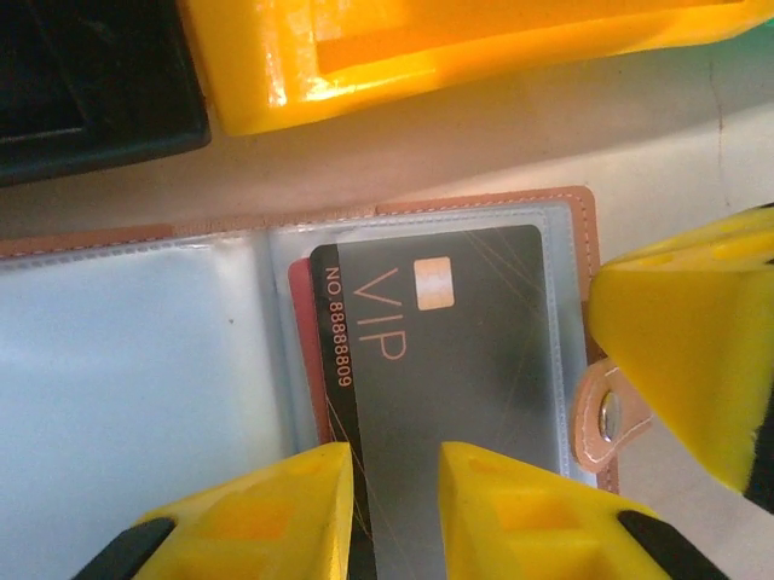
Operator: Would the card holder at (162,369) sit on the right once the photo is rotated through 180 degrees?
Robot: yes
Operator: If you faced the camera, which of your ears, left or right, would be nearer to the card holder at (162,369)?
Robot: right
